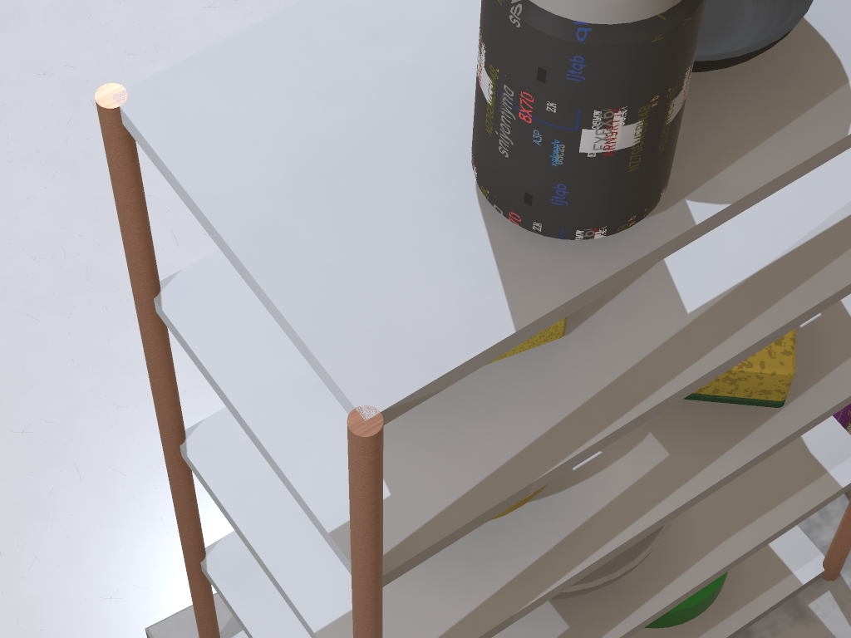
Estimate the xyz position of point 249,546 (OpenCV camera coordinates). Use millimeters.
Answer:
(-88, 114, 973)

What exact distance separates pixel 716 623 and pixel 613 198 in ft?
1.977

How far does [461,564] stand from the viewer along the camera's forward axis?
3.166ft

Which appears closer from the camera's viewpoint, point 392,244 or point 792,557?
point 392,244

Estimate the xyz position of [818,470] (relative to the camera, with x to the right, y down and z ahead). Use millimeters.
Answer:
(233, 90, 1155)

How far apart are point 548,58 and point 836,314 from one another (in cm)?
45.0

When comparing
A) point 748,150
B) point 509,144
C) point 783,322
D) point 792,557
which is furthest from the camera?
point 792,557

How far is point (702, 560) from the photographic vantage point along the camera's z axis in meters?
1.121

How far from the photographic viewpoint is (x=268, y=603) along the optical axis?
1.101 m

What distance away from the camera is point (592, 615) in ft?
3.612

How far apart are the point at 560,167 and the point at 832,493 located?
51.7 centimetres

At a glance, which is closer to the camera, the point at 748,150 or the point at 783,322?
the point at 748,150

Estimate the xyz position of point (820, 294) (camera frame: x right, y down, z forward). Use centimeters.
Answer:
(18.1, -1.1, 89.1)

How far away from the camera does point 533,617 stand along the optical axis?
3.608 ft

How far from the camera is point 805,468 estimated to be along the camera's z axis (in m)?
1.155

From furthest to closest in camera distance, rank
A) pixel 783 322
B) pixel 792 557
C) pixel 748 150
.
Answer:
1. pixel 792 557
2. pixel 783 322
3. pixel 748 150

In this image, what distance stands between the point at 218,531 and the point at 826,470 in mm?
1031

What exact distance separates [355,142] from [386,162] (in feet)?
0.051

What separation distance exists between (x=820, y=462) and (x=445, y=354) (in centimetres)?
51.0

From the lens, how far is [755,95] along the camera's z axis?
0.776m

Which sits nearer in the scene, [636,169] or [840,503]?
[636,169]

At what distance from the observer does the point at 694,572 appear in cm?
111.7

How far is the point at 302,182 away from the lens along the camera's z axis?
0.748 metres
